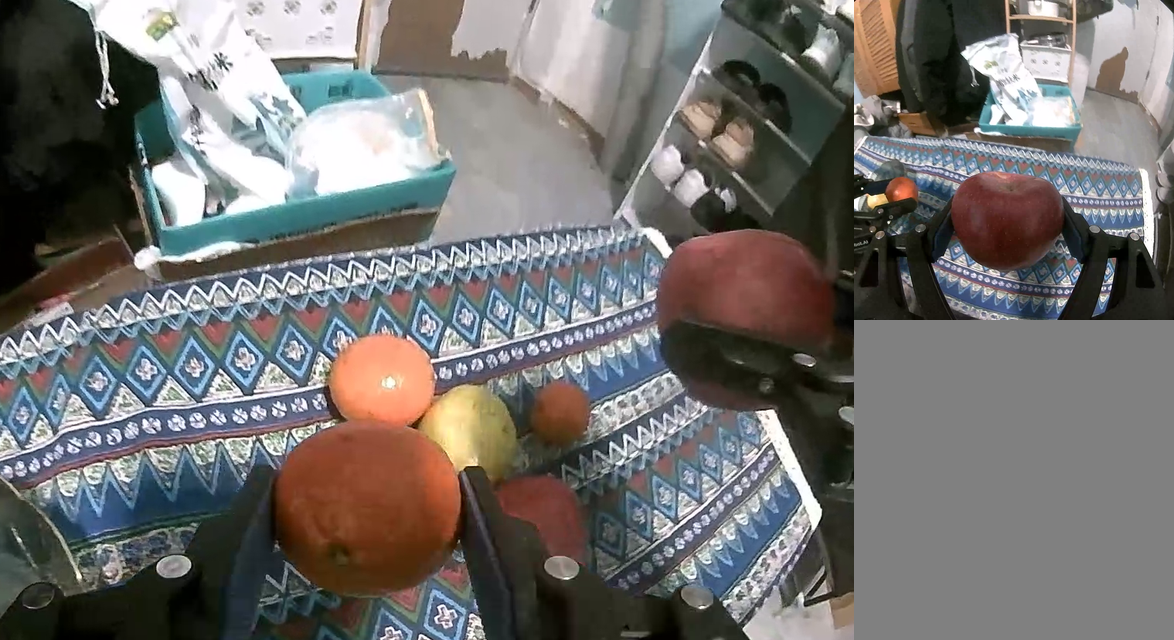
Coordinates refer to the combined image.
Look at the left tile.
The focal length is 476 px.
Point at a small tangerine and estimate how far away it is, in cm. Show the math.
Position in the image: (559, 412)
Edge pixels: (551, 447), (568, 381)
Size in the image = sqrt((568 - 551)**2 + (447 - 381)**2) = 68 px
Actual size ~ 4.9 cm
Depth = focal length * actual size / size in the image = 476 * 4.9 / 68 = 34.3 cm
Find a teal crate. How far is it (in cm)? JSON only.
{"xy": [305, 212], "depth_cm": 47.3}
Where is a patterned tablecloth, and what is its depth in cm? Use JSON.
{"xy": [134, 420], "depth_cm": 27.7}
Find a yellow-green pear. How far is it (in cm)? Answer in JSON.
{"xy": [471, 427], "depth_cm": 27.5}
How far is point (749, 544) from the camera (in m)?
0.291
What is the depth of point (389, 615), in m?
0.254
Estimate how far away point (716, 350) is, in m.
0.107
